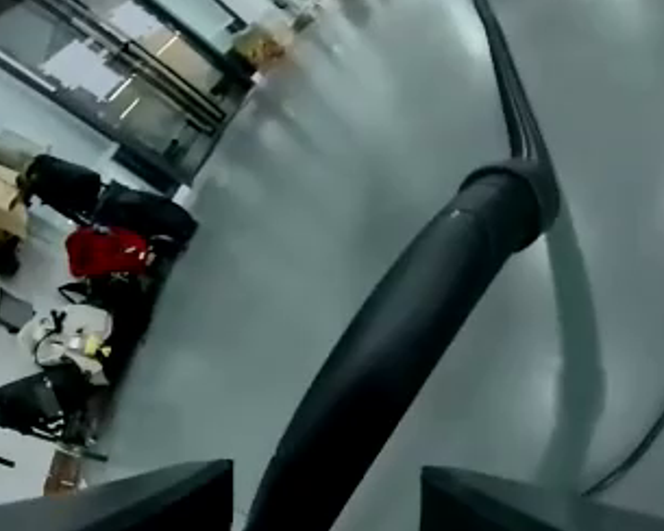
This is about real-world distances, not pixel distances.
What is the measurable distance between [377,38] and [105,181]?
2.036 metres

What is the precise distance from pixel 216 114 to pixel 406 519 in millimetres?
3508

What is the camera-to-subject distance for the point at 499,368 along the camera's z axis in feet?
1.093

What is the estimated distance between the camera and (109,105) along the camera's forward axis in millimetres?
2229

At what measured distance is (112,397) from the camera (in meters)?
1.344

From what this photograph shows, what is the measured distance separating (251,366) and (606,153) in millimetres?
725

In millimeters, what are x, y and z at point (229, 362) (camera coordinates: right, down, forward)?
(-246, 229, 744)

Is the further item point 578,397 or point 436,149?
point 436,149

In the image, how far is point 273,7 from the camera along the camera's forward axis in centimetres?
385.7

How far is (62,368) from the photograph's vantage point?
43.10 inches

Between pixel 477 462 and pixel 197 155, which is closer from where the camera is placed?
pixel 477 462

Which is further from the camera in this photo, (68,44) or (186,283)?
(68,44)

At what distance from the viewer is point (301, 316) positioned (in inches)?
25.23

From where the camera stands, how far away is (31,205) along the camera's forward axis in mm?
1335

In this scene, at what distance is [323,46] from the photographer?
85.44 inches

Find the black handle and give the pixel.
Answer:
[395,351]

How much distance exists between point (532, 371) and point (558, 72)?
0.553m

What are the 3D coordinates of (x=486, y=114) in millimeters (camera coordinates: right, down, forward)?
(294, -295, 586)
